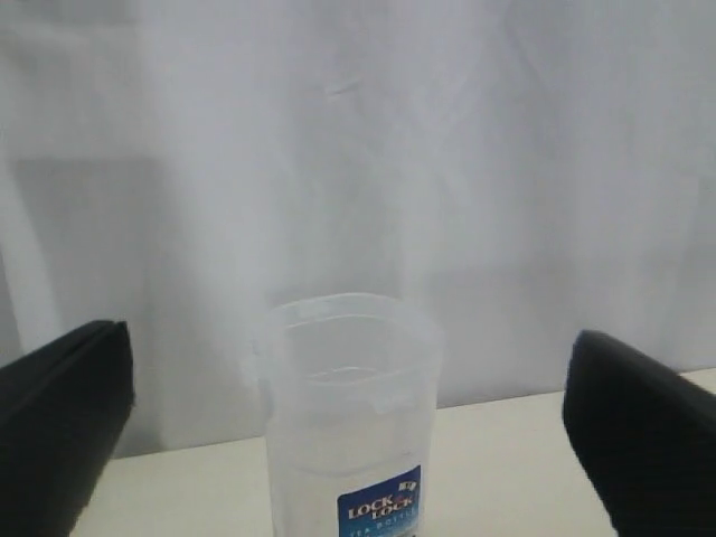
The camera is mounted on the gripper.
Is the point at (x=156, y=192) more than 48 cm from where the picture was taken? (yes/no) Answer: No.
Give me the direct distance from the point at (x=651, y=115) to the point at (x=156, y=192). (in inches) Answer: Approximately 14.8 in.
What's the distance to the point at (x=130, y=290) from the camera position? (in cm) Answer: Approximately 36.0 cm.
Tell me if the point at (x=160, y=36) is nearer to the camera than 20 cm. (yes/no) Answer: No.
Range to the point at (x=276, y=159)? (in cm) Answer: Approximately 36.6 cm.
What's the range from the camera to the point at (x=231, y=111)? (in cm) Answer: Approximately 35.0 cm.
